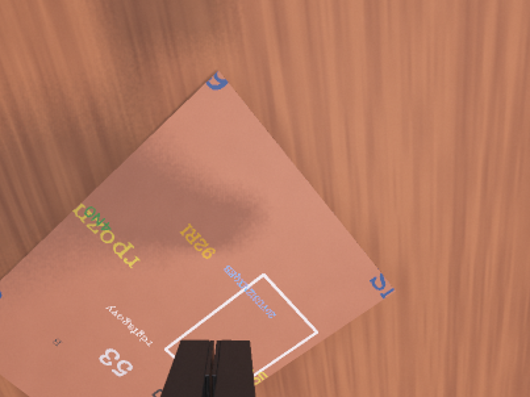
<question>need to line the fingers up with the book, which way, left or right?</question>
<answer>left</answer>
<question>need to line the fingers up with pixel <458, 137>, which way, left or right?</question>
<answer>right</answer>
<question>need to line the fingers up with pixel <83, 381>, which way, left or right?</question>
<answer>left</answer>
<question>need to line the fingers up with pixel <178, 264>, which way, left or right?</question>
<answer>left</answer>
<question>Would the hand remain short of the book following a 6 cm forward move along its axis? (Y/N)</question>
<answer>Y</answer>
